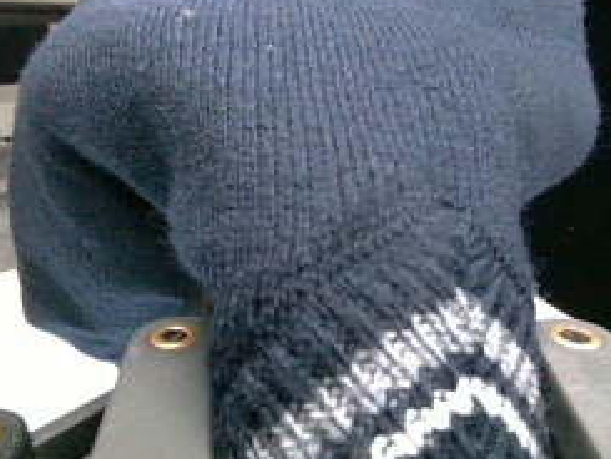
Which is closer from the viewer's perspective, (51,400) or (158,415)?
(158,415)

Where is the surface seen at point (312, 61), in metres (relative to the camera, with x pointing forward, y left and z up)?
(0.077, -0.001, 0.024)

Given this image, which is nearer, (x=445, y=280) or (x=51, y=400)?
(x=445, y=280)

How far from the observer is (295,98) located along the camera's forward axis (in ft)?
0.243

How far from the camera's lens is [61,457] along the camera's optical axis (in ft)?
0.242

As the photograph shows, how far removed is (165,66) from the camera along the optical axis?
2.97 inches

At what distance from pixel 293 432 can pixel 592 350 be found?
4.8cm

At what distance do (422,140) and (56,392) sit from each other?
36.6 cm

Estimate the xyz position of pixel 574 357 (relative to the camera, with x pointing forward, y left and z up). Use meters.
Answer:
(0.078, -0.039, -0.019)

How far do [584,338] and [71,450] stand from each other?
0.257 ft

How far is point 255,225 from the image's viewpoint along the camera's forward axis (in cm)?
7.0

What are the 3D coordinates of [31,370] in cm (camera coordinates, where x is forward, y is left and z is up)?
(37.7, 19.4, -10.0)

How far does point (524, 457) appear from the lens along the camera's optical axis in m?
0.063

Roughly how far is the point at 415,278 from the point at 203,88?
38 millimetres

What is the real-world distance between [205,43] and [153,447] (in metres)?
0.053

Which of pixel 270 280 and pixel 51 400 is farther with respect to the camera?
pixel 51 400

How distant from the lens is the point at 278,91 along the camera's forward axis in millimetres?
74

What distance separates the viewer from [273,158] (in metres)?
0.071

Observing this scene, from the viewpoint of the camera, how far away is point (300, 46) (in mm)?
78

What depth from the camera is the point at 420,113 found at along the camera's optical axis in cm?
7.6
